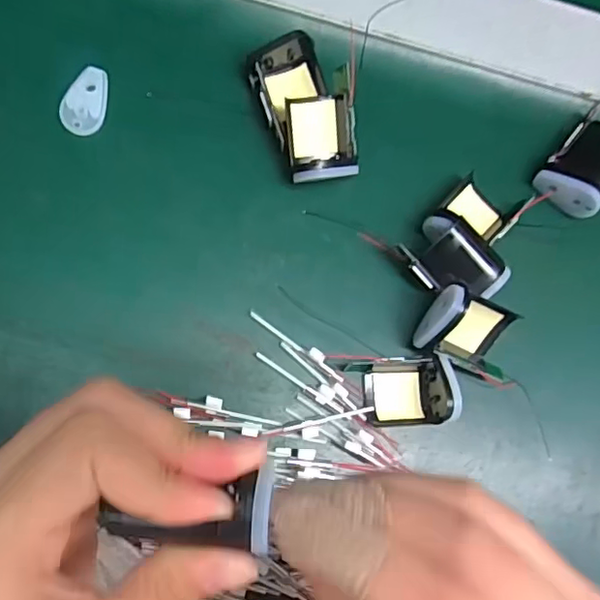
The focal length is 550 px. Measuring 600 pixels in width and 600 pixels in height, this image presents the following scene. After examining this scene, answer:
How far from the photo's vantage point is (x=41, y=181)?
28.8cm

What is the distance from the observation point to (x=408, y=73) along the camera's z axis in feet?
1.125

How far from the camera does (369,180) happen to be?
32.7cm

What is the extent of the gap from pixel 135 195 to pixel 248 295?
0.079 metres

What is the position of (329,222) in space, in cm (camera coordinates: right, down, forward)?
(1.3, -3.9, 31.7)

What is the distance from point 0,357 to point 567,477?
309mm

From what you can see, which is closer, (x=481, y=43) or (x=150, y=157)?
(x=150, y=157)

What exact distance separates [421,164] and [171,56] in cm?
14.6

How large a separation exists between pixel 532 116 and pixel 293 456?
9.05 inches

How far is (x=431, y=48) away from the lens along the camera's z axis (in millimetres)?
348

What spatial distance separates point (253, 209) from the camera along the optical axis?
0.306 meters

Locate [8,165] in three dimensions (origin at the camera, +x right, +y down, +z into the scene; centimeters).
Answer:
(-15.2, -6.8, 28.4)

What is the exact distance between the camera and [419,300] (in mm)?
311

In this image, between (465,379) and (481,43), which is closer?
(465,379)

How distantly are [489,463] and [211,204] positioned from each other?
0.203m

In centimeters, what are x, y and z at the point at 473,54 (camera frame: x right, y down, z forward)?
(9.0, -12.8, 35.2)

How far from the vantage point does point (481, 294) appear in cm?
30.8

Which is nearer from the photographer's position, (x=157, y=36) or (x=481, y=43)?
(x=157, y=36)

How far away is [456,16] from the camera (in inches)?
13.98

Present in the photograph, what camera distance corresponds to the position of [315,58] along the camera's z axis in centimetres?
32.6

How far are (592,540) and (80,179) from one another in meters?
0.337
